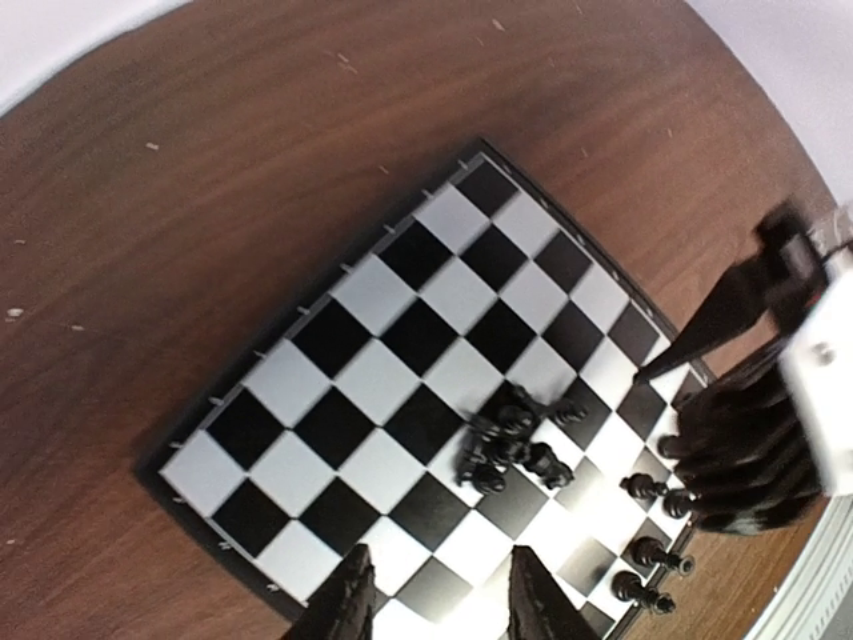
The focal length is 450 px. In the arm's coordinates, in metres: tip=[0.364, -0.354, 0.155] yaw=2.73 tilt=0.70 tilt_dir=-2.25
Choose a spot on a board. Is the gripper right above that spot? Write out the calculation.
Board: at (317, 450)
Going straight down, the gripper lands at: (389, 499)
Error right in the image ~ -0.035 m
Error up in the image ~ 0.023 m
Image right, in the arm's axes = (cos(yaw), sin(yaw)) = (cos(2.73), sin(2.73)) = (-0.916, 0.400)
Image up, in the arm's axes = (-sin(yaw), cos(yaw)) = (-0.400, -0.916)
Move = error right * image right + error up * image up = -0.035 * (-0.916, 0.400) + 0.023 * (-0.400, -0.916) = (0.023, -0.035) m
Goal = tip + move = (0.364, -0.354) + (0.023, -0.035) = (0.387, -0.389) m
Distance to move = sqrt(0.023**2 + (-0.035)**2) = 0.042 m
Lined up (within 0.02 m)? 0.042 >= 0.02, so no
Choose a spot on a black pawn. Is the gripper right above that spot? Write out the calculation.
Black pawn: at (647, 552)
Going straight down, the gripper lands at: (389, 499)
Error right in the image ~ 0.152 m
Error up in the image ~ -0.044 m
Image right, in the arm's axes = (cos(yaw), sin(yaw)) = (cos(2.73), sin(2.73)) = (-0.916, 0.400)
Image up, in the arm's axes = (-sin(yaw), cos(yaw)) = (-0.400, -0.916)
Move = error right * image right + error up * image up = 0.152 * (-0.916, 0.400) + (-0.044) * (-0.400, -0.916) = (-0.122, 0.101) m
Goal = tip + move = (0.364, -0.354) + (-0.122, 0.101) = (0.242, -0.253) m
Distance to move = sqrt((-0.122)**2 + 0.101**2) = 0.158 m
Lined up (within 0.02 m)? 0.158 >= 0.02, so no
